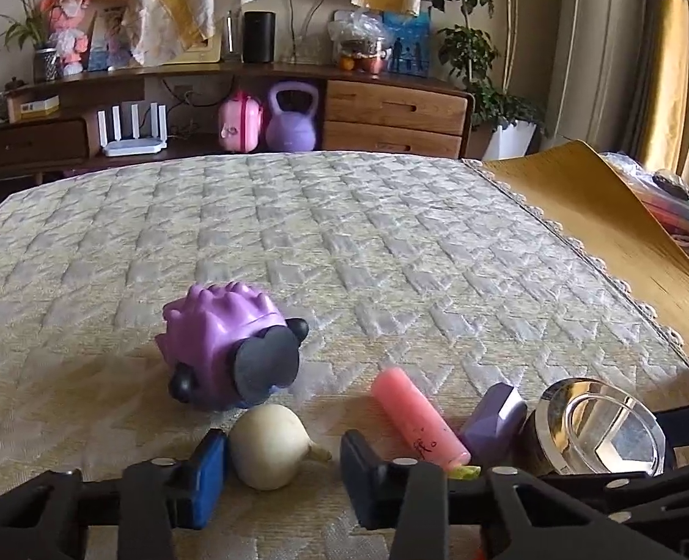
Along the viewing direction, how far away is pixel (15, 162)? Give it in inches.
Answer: 54.4 in.
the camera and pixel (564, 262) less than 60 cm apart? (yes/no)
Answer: Yes.
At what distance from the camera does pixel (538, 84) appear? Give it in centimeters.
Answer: 163.4 cm.
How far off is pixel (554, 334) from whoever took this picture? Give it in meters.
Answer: 0.260 m.
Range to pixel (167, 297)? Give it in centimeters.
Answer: 24.3 cm.
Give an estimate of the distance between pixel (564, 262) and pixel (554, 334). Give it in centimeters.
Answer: 11.8 cm.
